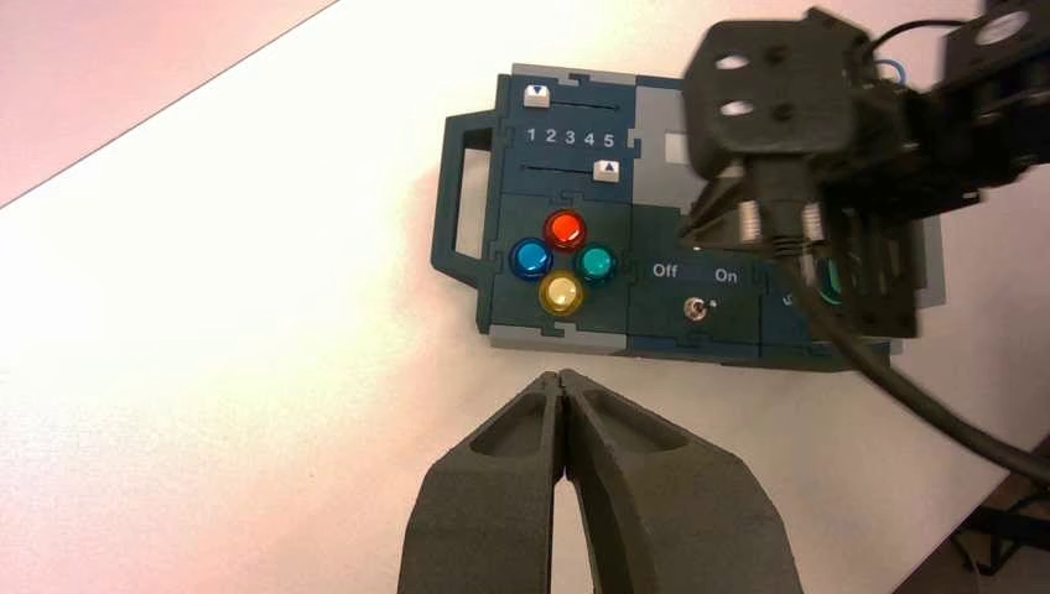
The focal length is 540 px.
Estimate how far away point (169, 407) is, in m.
0.450
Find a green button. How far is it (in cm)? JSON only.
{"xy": [596, 260], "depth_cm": 38.9}
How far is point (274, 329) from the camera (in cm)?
46.4
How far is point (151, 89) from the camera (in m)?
0.494
